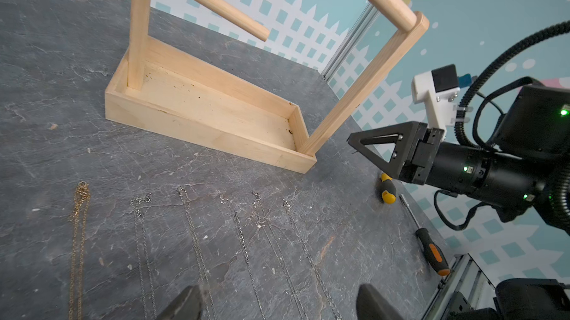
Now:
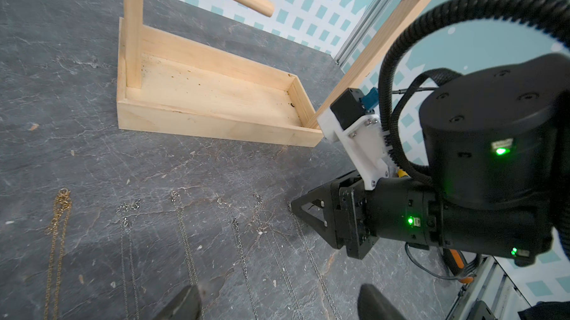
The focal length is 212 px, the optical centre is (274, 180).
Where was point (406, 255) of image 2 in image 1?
[390, 250]
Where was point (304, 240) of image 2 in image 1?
[299, 234]
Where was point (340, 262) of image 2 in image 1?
[331, 254]
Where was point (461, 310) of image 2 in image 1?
[440, 300]
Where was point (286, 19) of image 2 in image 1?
[277, 37]
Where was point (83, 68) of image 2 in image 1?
[95, 76]
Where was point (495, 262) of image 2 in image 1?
[471, 260]
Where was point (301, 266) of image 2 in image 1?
[296, 257]
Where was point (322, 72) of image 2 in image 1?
[310, 85]
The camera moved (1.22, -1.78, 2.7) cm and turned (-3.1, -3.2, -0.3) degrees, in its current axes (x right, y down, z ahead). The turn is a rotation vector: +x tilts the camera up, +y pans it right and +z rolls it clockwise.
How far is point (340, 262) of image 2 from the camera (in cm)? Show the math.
In image 1: (331, 254)
Lens distortion: small
Without the rotation = (331, 254) rotated by (3.1, 3.2, 0.3) degrees = (342, 243)
Shift in y = 243 - 262 = -19 px
Pixels from centre = 243 - 180 = 63 px
Depth = (focal length * move down - pixels from centre * move ahead) / shift = (212 * (-1.78) - 63 * 2.7) / (-19) = (-377.36 - 170.1) / (-19) = -547.46 / (-19) = 28.8 cm
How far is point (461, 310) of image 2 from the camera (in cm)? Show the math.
In image 1: (440, 300)
Lens distortion: small, but non-square pixels can throw off triangulation
Depth ~ 36.4 cm
